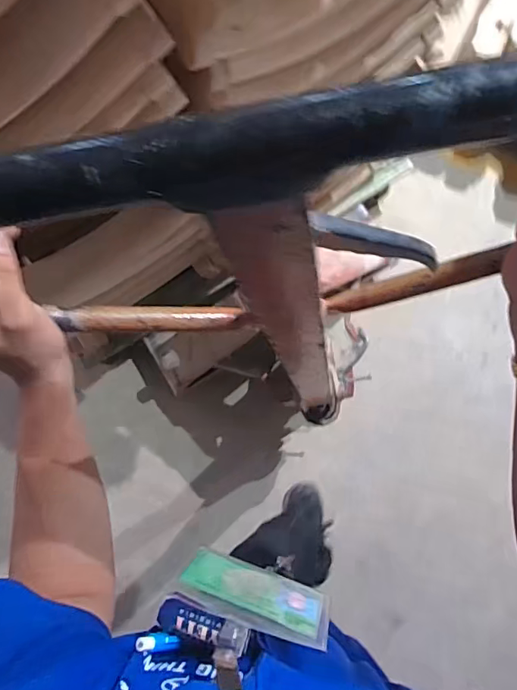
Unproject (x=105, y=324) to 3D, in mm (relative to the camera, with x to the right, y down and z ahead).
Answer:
(-115, -15, 374)

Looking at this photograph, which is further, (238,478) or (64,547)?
(238,478)

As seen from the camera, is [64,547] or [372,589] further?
[372,589]

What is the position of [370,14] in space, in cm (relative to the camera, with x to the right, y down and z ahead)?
(14.8, -43.8, 66.1)

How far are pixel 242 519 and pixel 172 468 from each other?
9.49 inches

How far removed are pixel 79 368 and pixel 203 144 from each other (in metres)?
1.212

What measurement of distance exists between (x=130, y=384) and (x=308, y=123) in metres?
1.310

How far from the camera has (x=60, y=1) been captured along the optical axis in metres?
0.459

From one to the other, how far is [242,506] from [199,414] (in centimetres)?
28.0

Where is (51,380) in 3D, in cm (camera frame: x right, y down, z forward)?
(-14.8, 2.5, 35.6)

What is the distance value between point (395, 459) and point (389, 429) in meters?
0.084

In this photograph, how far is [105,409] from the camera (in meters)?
1.411

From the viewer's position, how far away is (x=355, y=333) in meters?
1.164

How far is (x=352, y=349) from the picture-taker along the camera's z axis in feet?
3.802

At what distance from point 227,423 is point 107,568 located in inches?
39.21

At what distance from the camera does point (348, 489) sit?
4.501ft

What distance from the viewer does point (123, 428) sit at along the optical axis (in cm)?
142.3

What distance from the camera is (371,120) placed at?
18.0 centimetres

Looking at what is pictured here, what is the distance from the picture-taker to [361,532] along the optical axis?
1368 mm

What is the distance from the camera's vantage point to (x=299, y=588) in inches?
13.59
